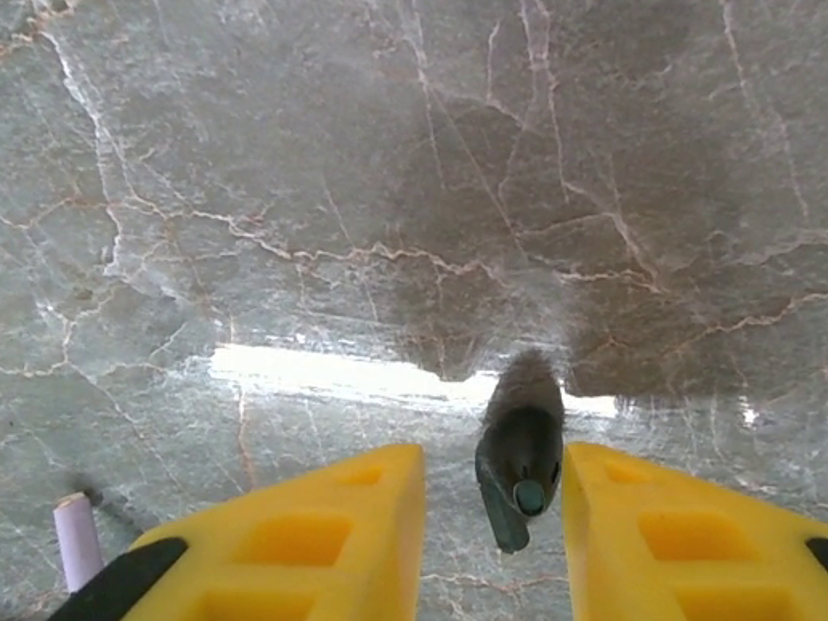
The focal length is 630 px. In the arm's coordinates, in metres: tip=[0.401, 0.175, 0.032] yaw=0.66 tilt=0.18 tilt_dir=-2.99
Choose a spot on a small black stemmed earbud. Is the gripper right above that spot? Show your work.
Small black stemmed earbud: pixel (522, 462)
Where the gripper would land: (495, 459)
Error right in the image ≈ 0.004 m
Error up in the image ≈ 0.001 m
Image right, in the arm's axes = (cos(yaw), sin(yaw)) = (cos(0.66), sin(0.66)) = (0.790, 0.613)
Image up, in the arm's axes = (-sin(yaw), cos(yaw)) = (-0.613, 0.790)
Move = error right * image right + error up * image up = 0.004 * (0.790, 0.613) + 0.001 * (-0.613, 0.790) = (0.003, 0.003) m
New position = tip + move = (0.401, 0.175) + (0.003, 0.003) = (0.404, 0.178) m
Length of the move = sqrt(0.003^2 + 0.003^2) = 0.004 m
Lined up (within 0.02 m)? 0.004 < 0.02, so yes
